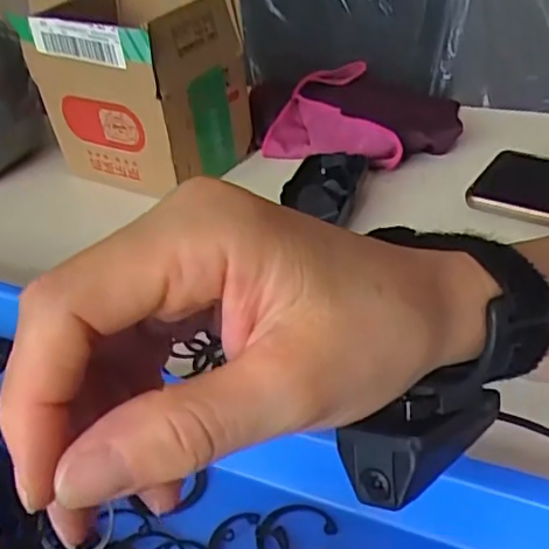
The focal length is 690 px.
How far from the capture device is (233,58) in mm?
592

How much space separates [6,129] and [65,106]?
0.180 feet

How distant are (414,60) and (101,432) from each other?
772 millimetres

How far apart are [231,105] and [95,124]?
0.117 metres

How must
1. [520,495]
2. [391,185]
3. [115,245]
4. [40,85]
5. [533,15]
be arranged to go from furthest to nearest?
[533,15]
[40,85]
[391,185]
[520,495]
[115,245]

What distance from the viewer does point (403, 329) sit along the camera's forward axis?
0.176 m

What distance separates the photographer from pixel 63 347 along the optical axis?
5.81 inches

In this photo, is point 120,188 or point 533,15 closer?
point 120,188

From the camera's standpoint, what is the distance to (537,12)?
77.7cm

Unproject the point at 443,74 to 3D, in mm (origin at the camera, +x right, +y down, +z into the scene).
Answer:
(181, -215, 756)

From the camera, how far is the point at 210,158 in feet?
1.959

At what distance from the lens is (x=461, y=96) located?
0.807 meters

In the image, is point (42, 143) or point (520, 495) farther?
point (42, 143)

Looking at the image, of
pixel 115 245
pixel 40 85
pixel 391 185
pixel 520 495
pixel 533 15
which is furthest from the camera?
pixel 533 15

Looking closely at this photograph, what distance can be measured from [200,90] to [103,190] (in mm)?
134

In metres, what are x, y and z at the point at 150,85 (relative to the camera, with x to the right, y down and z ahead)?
(-0.093, -0.141, 0.525)

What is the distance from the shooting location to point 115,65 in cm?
53.1

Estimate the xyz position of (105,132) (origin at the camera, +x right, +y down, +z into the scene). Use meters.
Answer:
(-0.142, -0.119, 0.587)

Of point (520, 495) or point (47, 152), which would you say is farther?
point (47, 152)

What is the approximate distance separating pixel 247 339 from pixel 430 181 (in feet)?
1.363

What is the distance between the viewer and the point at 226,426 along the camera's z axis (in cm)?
15.2

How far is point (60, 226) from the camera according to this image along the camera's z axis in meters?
0.588

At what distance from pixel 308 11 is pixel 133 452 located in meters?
0.822
